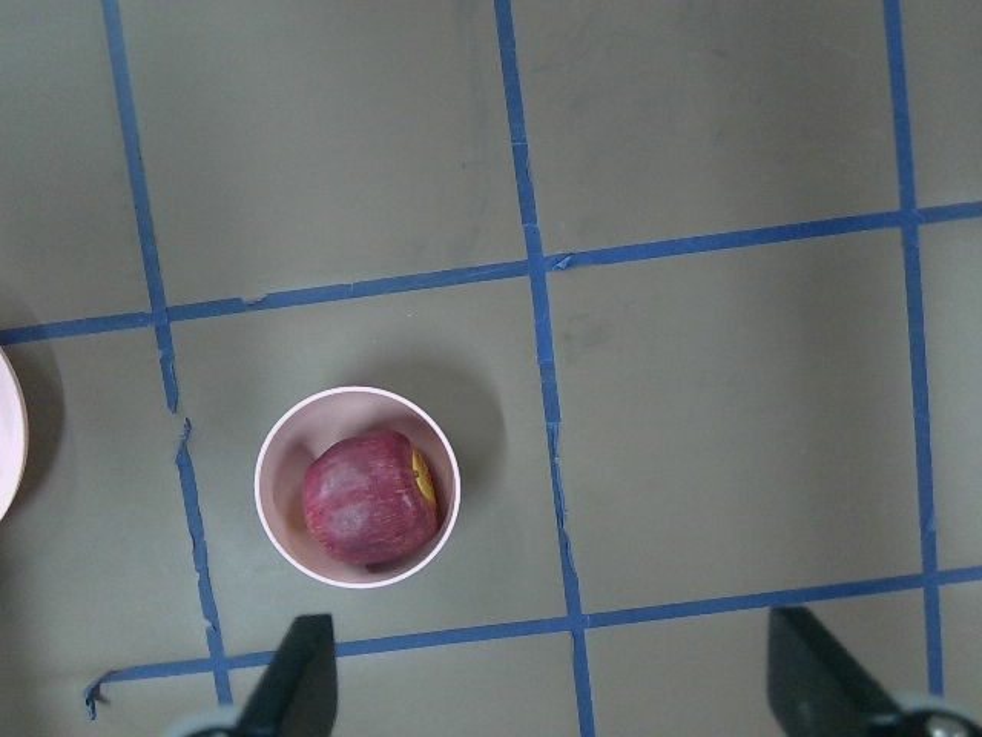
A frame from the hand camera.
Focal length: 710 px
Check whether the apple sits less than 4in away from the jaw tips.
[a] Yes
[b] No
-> [b]
